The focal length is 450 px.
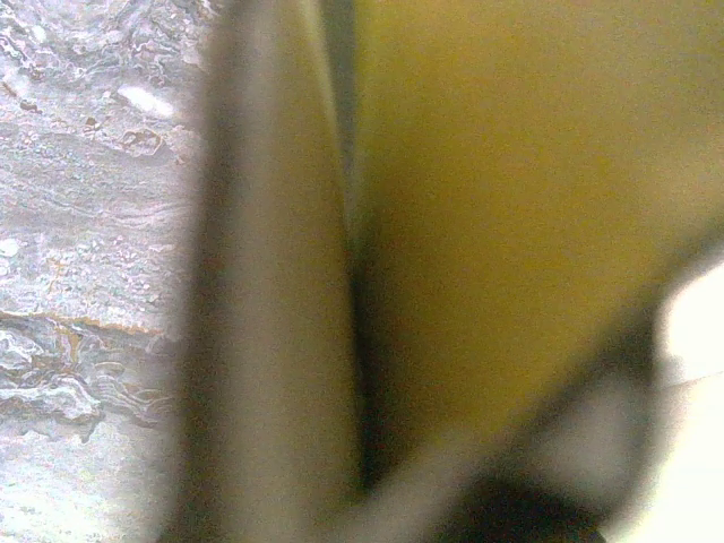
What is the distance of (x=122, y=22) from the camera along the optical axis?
0.880ft

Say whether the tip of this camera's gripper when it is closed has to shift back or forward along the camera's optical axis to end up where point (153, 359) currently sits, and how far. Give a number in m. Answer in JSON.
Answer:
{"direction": "forward", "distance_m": 0.162}

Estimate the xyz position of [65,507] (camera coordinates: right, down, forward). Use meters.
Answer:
(-0.166, 0.129, 0.240)

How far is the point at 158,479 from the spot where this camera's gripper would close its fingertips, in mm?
214

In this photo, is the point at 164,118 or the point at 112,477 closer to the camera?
the point at 112,477

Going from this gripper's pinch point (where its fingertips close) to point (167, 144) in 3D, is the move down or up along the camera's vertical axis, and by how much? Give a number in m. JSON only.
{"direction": "up", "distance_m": 0.112}

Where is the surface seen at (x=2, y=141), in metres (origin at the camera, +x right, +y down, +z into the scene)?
(-0.208, -0.074, 0.251)

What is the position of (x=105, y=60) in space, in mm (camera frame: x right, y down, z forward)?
(-158, -128, 265)

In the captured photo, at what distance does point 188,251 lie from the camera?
0.26m

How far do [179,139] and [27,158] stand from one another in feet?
0.28

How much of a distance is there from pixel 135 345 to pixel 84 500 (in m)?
0.09

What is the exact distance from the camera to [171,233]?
26.3cm

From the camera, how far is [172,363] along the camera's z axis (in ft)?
0.84

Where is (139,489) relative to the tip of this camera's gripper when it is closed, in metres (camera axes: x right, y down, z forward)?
(-0.130, 0.087, 0.155)

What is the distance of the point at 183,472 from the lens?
0.25m

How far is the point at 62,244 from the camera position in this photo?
25.1 cm

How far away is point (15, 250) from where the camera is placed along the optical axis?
247mm

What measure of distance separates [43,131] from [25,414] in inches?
6.31

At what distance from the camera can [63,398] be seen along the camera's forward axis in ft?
0.80

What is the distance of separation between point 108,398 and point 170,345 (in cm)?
4.4

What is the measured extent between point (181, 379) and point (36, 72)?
0.20 metres

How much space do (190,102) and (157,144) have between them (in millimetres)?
33

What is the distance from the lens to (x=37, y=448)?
24.1cm
